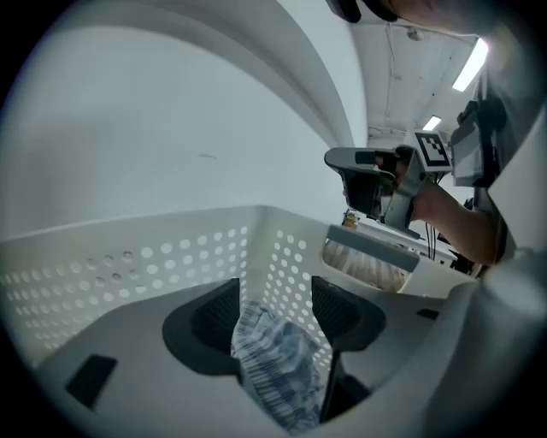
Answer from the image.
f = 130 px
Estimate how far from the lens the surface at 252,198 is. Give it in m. 0.463 m.
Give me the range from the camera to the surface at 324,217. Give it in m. It's roughly 1.482 m from the lens.
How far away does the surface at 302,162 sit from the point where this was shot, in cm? 67.3 cm.
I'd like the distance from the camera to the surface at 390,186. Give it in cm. It's roughly 16.1 cm from the lens.
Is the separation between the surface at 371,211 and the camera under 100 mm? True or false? false
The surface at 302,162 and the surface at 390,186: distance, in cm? It's about 57.3 cm.
